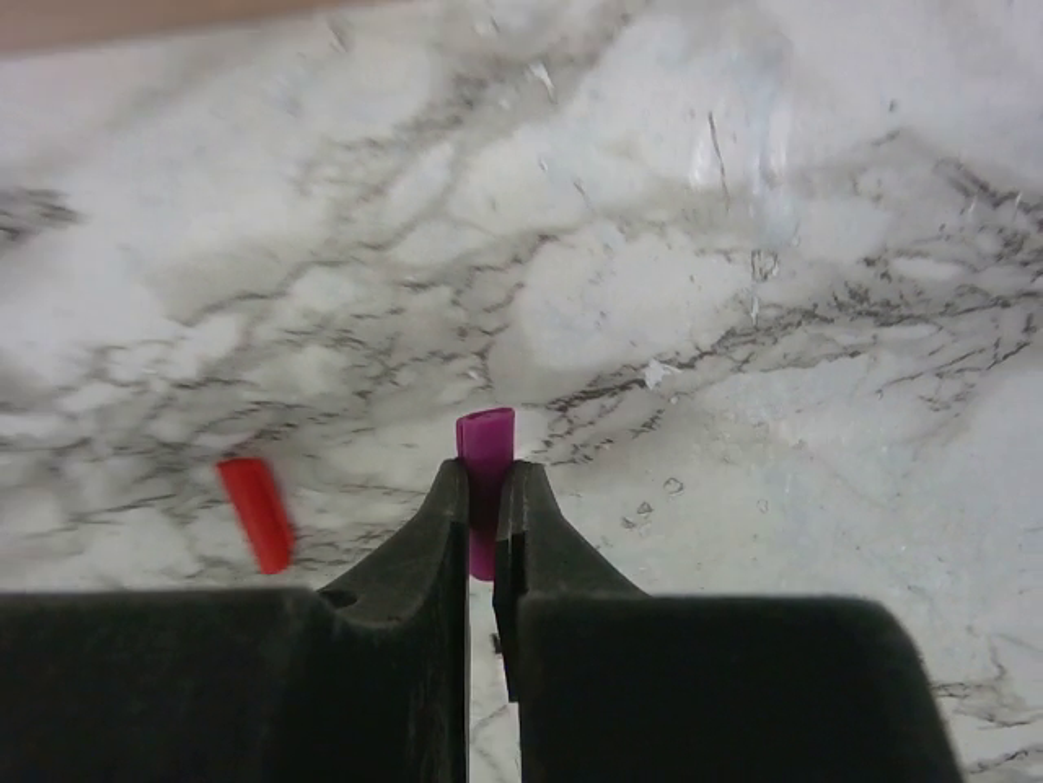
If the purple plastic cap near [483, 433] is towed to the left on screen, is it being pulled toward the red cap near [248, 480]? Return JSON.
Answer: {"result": "yes"}
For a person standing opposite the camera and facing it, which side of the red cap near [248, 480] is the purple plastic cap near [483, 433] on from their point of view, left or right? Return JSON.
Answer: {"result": "left"}
